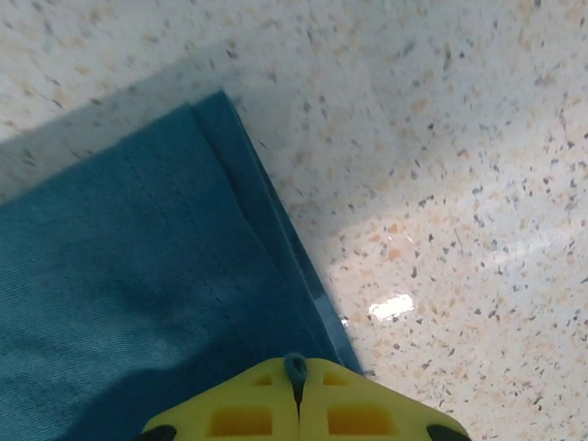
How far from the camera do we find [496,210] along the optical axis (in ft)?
0.44

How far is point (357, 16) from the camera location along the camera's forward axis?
0.381ft

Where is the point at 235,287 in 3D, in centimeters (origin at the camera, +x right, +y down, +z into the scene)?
(-1.8, 2.1, 12.4)

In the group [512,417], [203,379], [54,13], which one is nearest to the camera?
[54,13]

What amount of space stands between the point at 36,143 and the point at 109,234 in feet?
0.11

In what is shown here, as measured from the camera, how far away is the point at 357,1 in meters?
0.12

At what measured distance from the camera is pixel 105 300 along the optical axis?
0.12 metres

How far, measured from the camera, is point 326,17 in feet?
0.38

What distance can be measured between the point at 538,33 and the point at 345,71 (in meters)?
0.06

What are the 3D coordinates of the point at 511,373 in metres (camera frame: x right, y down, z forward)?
(0.083, 0.058, 0.151)

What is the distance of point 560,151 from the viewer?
0.437ft

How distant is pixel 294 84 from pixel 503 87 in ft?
0.22

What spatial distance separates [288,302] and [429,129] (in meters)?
0.07

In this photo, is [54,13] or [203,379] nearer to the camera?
[54,13]

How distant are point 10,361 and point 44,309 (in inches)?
0.78

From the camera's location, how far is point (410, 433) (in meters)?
0.06

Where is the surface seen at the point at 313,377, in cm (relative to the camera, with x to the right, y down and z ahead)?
(0.4, 3.1, 8.0)

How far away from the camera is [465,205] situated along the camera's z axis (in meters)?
0.13

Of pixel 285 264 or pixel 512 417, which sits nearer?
pixel 285 264

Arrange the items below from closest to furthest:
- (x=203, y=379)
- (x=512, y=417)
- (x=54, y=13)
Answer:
(x=54, y=13), (x=203, y=379), (x=512, y=417)

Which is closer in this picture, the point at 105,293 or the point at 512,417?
the point at 105,293

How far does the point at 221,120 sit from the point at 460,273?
0.09 m

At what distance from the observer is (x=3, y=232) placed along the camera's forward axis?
0.11 metres
